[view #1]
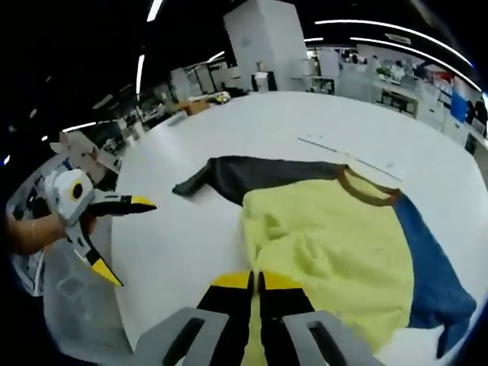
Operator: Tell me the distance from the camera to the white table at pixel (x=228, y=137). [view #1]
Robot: 51.8cm.
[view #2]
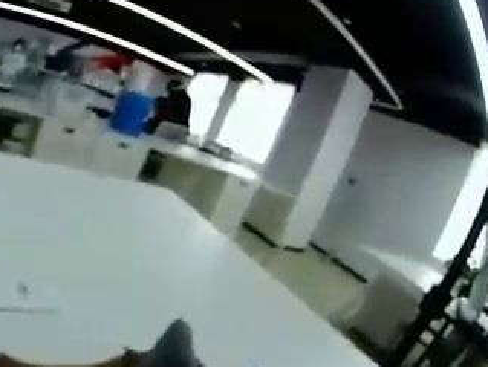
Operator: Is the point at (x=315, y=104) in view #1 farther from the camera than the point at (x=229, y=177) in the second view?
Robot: No.
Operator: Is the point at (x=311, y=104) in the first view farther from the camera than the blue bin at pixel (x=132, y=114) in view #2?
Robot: No.
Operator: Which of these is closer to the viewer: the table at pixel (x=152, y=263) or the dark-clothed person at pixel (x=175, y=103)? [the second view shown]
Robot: The table.
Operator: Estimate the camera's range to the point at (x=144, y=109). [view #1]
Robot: 401.3cm.
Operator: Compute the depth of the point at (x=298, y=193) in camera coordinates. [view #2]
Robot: 428.7cm.
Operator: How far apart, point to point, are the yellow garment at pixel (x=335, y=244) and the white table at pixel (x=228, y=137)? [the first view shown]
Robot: 46.6cm.
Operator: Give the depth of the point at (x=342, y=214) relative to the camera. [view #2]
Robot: 500.0cm.
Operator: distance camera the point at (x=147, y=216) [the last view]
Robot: 66.7cm.
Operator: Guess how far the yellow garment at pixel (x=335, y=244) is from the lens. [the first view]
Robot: 17.7cm.
